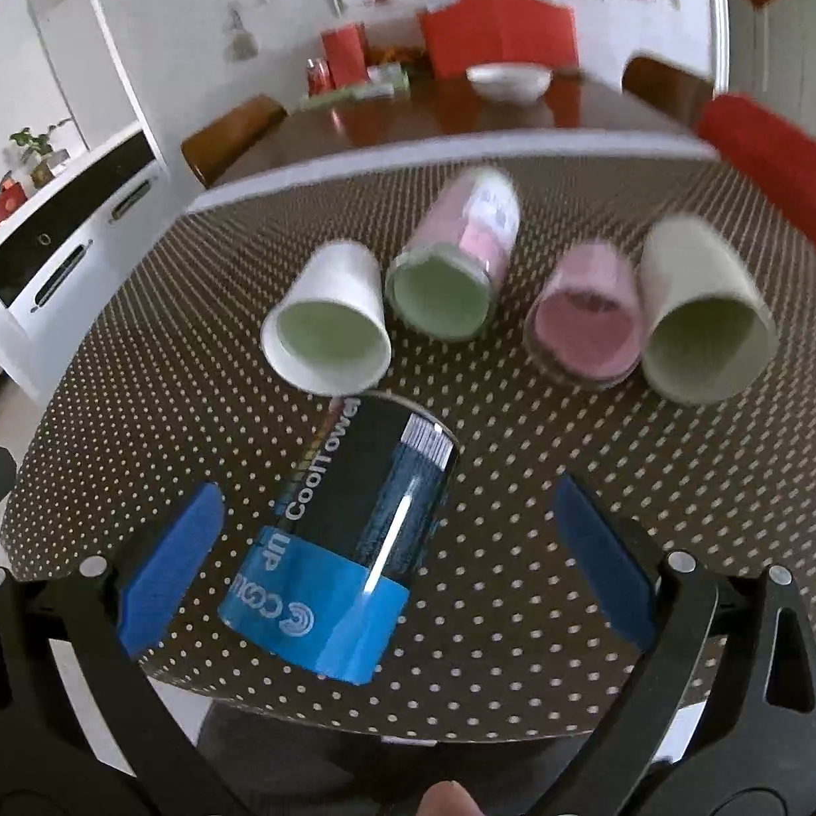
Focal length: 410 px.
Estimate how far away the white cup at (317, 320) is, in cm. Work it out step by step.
Actual span ≈ 7.0 cm
Edge pixels: (262, 329), (382, 311)
Apparent span = √((382 - 262)² + (329 - 311)²) = 121 px
Depth = focal length × actual span / apparent span = 410 × 7.0 / 121 = 23.7 cm
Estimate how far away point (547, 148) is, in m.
0.45
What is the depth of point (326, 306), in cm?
23.9
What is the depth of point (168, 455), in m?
0.25
